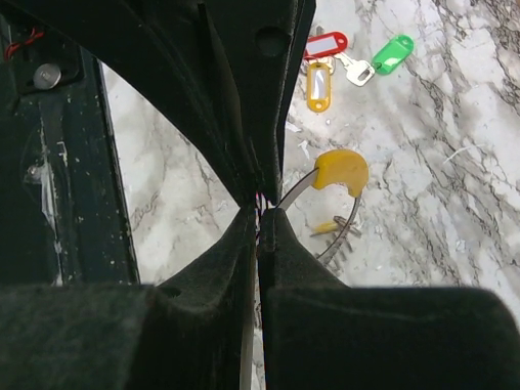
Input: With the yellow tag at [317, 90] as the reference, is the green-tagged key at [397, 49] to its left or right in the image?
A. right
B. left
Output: A
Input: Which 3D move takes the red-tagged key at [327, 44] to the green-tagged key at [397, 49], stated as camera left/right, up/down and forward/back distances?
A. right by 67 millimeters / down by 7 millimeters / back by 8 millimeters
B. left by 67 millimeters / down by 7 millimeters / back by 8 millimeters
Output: A
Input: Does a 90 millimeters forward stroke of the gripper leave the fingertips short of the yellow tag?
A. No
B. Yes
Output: B
